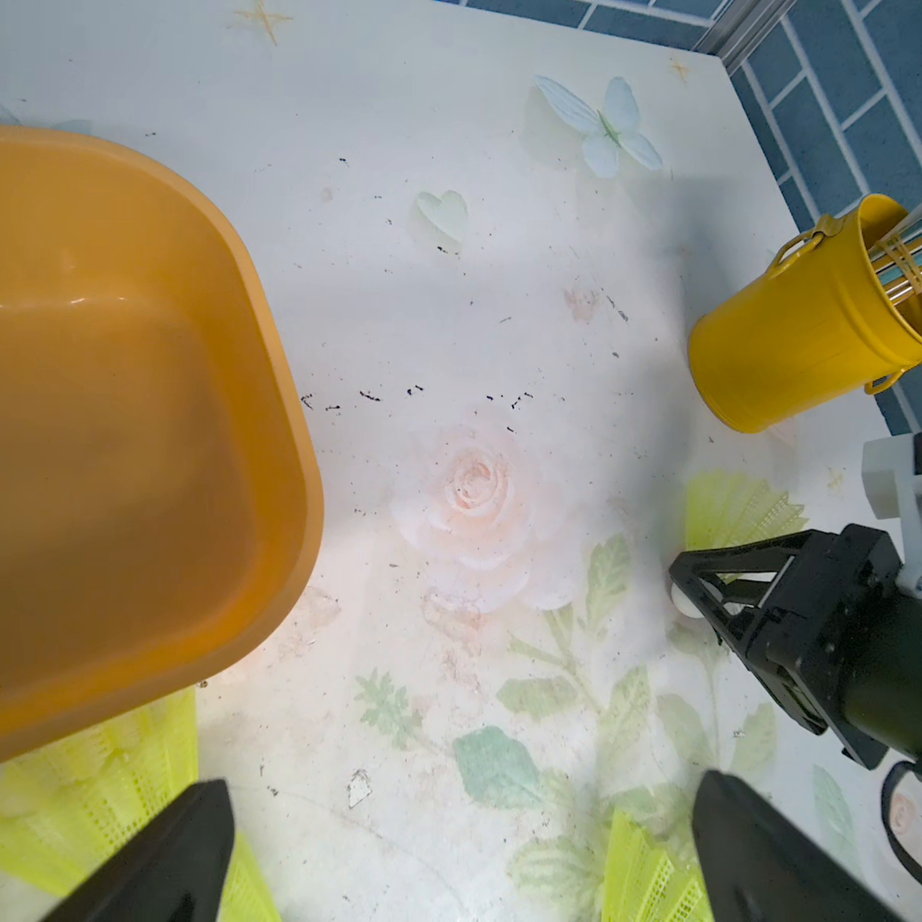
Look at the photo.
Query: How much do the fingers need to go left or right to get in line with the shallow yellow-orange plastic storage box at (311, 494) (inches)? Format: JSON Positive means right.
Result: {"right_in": -2.1}
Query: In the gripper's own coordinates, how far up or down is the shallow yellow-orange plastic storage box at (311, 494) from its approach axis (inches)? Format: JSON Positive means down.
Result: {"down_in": -0.2}
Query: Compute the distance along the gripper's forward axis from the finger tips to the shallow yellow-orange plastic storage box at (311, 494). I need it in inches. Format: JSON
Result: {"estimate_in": 3.9}
